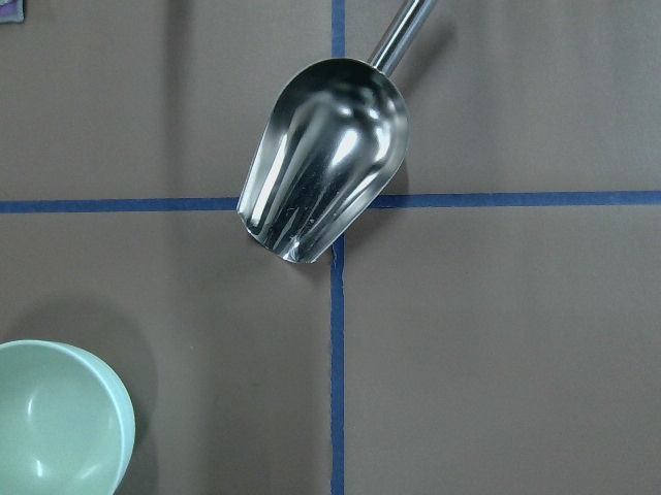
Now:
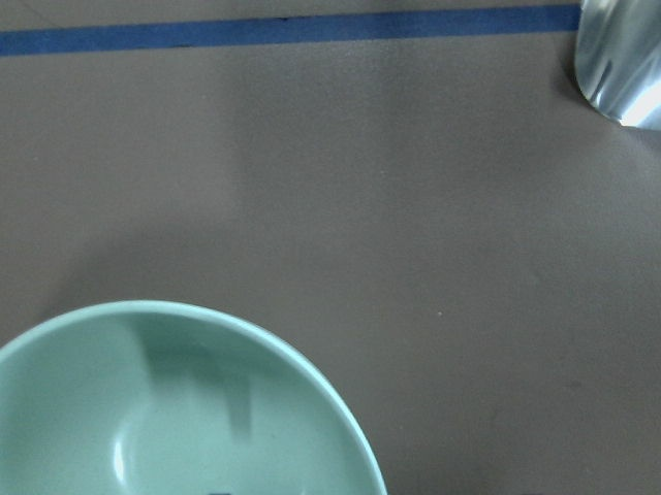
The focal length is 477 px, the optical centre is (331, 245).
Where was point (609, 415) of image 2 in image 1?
[273, 400]
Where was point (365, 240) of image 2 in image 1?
[158, 310]
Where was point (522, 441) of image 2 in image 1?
[231, 413]
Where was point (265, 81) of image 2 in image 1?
[113, 231]
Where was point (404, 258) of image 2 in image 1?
[177, 319]
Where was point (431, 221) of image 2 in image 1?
[190, 301]
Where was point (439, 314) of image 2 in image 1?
[193, 347]
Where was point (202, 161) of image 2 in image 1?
[82, 270]
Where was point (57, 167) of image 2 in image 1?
[13, 271]
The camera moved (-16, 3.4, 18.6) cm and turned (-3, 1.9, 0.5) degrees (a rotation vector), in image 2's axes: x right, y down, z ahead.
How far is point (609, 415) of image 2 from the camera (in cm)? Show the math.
In image 1: (273, 400)
Lens distortion: small
Corrected for the turn = (273, 400) rotated by (3, -1.9, -0.5) degrees = (259, 374)
Parallax in x = 259 - 609 = -350 px
Pixels from centre = 259 - 331 = -72 px
Depth = (focal length · move right - pixels from centre · move ahead) / parallax = (477 · (-16) - (-72) · 18.6) / (-350) = (-7632 - (-1339.2)) / (-350) = -6292.8 / (-350) = 18.0 cm
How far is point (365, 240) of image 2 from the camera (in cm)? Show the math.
In image 1: (158, 310)
Lens distortion: small
Corrected for the turn = (158, 310) rotated by (3, -1.9, -0.5) degrees = (141, 287)
Parallax in x = 141 - 365 = -224 px
Pixels from centre = 141 - 331 = -190 px
Depth = (focal length · move right - pixels from centre · move ahead) / parallax = (477 · (-16) - (-190) · 18.6) / (-224) = (-7632 - (-3534)) / (-224) = -4098 / (-224) = 18.3 cm
